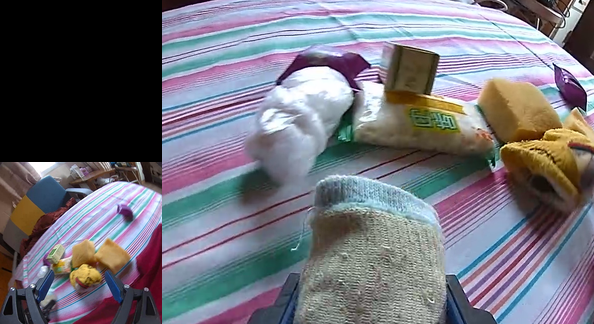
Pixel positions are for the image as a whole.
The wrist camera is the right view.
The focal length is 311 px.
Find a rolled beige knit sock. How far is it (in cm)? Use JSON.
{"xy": [368, 291], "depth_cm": 9.3}
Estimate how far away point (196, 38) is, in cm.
22.8
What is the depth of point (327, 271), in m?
0.098
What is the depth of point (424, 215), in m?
0.113
